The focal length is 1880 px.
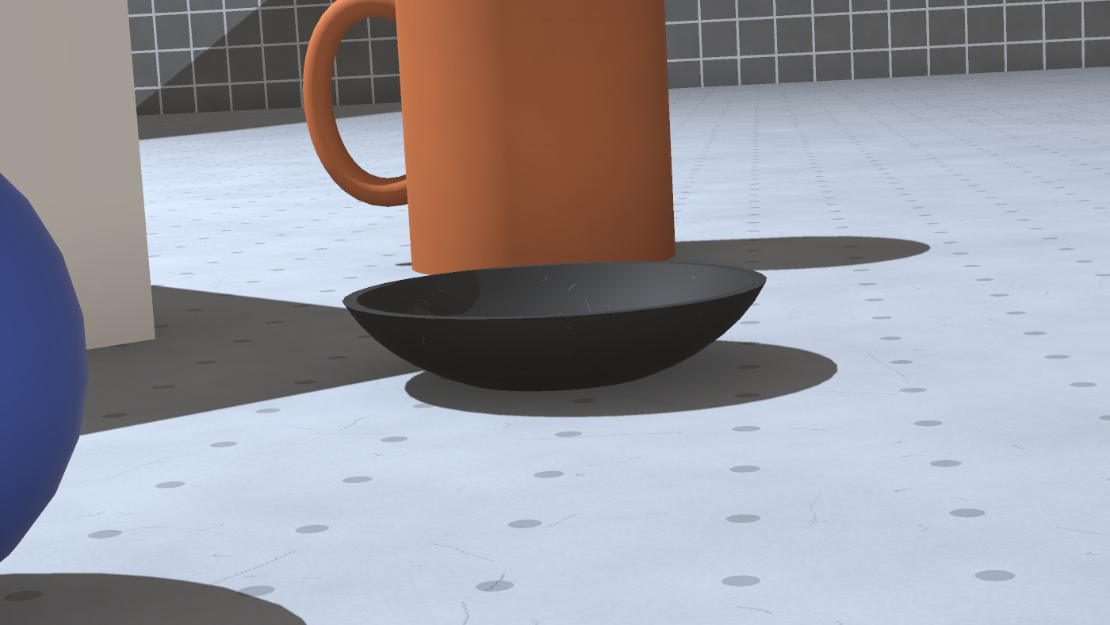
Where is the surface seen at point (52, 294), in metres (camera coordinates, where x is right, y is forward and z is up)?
(-0.064, 0.238, 0.002)

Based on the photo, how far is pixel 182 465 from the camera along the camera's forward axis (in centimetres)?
34.2

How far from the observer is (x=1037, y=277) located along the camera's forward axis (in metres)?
0.535

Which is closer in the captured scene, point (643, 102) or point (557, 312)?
point (557, 312)

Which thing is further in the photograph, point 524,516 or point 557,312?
point 557,312

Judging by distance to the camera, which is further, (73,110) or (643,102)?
(643,102)

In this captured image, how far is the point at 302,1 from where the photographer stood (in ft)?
9.992

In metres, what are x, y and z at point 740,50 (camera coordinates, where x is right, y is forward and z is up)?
(0.294, 2.982, 0.415)

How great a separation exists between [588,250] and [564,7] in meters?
0.077

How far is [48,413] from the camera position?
0.771ft

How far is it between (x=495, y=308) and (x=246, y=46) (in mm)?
2696

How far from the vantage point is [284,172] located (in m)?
1.250

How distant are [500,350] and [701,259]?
0.829 feet

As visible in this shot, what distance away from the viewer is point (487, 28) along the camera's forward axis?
0.591 metres

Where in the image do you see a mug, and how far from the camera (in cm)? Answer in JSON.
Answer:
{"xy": [515, 129], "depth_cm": 59.4}

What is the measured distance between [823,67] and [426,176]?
2428 millimetres

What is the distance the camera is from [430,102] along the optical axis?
60.7 cm

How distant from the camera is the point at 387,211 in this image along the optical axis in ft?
2.908
